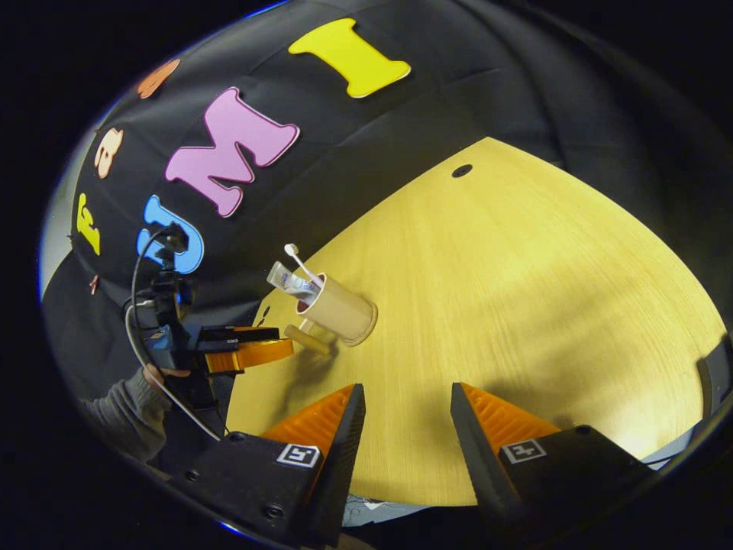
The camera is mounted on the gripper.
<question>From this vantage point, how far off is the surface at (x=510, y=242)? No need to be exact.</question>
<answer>about 258 mm</answer>
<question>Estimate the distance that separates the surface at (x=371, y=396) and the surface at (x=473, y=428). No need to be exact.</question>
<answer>about 221 mm</answer>
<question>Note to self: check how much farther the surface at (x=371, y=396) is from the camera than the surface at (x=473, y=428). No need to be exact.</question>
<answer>about 195 mm</answer>
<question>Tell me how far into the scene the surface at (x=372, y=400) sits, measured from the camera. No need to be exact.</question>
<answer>about 272 mm</answer>
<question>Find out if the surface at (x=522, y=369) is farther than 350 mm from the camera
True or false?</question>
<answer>false</answer>
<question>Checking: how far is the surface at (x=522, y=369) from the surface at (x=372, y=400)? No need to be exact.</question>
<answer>about 190 mm</answer>
